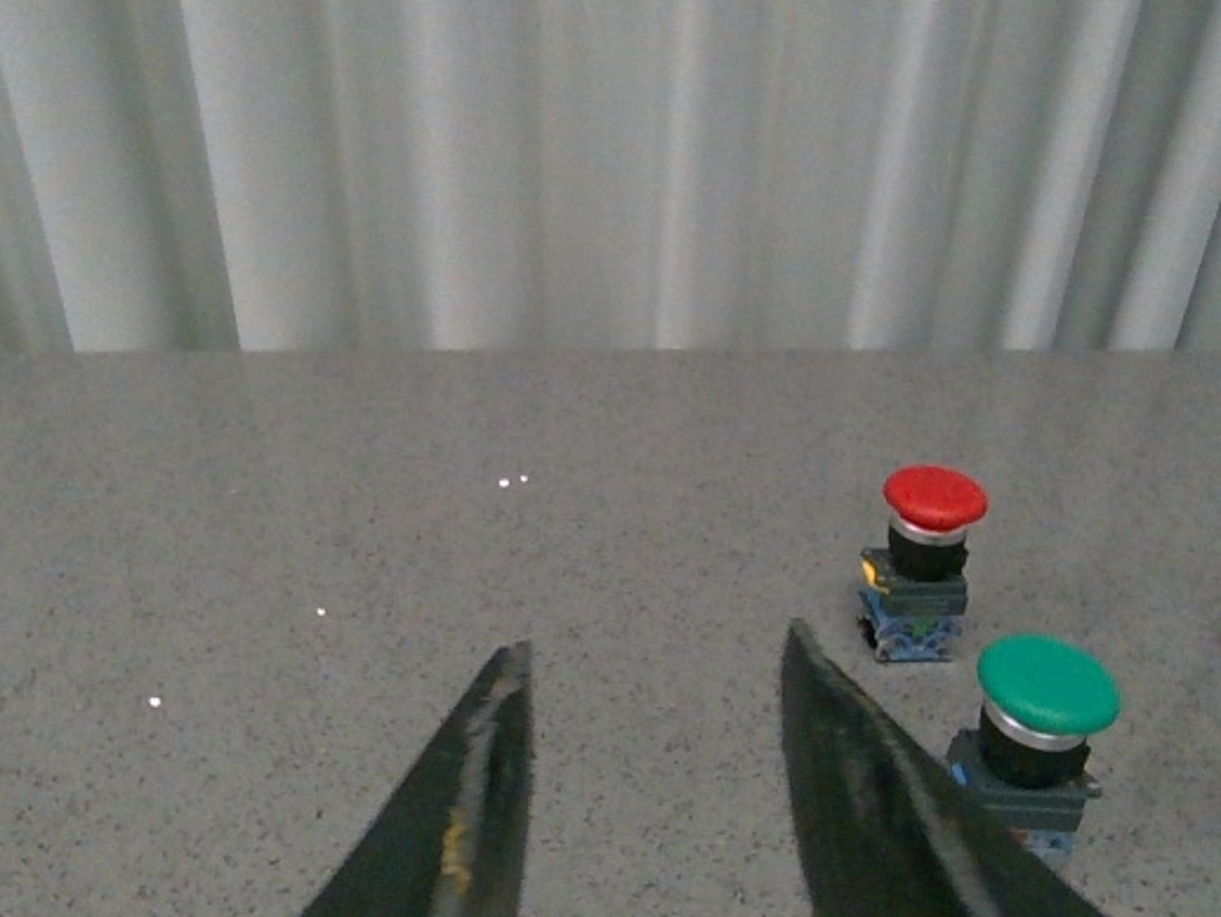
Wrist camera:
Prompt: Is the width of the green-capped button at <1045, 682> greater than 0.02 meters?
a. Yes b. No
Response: a.

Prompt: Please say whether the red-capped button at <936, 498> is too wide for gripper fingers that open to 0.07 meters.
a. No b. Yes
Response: a.

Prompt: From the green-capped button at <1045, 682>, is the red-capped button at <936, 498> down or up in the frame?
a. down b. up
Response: b.

